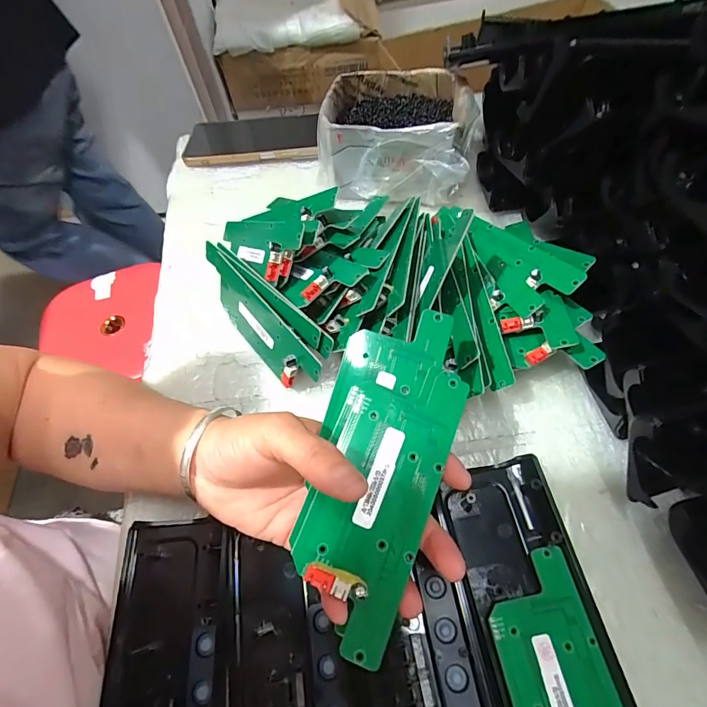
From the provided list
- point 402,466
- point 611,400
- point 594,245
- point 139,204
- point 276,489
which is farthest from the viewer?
point 139,204

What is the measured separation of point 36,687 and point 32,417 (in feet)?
0.551

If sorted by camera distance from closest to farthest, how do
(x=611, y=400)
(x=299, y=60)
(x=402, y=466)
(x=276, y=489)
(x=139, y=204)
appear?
(x=402, y=466) < (x=276, y=489) < (x=611, y=400) < (x=139, y=204) < (x=299, y=60)

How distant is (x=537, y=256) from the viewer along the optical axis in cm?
30.5

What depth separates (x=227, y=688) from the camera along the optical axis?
22.7cm

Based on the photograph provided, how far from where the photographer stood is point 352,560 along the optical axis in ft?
0.622

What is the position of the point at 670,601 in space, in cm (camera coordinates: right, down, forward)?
(18.5, 14.5, 23.5)

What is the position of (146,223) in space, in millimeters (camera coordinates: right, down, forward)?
(-612, -385, 1193)

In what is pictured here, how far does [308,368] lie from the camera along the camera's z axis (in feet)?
0.940

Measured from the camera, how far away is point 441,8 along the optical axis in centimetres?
161.7

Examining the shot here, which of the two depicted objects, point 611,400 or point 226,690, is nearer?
point 226,690

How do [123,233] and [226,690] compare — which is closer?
[226,690]

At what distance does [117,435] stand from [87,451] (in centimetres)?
2.6

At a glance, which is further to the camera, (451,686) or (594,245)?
(594,245)

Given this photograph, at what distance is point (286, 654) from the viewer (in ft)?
0.769

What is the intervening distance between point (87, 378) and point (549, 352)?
0.327 meters

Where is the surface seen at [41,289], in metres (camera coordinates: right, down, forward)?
(-1.207, -0.247, 1.564)

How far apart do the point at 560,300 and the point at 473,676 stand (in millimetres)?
245

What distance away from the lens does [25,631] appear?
16.5 cm

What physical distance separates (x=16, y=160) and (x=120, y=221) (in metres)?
0.295

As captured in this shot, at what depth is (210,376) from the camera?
32.8 cm

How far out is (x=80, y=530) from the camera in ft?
1.220

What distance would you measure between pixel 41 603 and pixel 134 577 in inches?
3.37
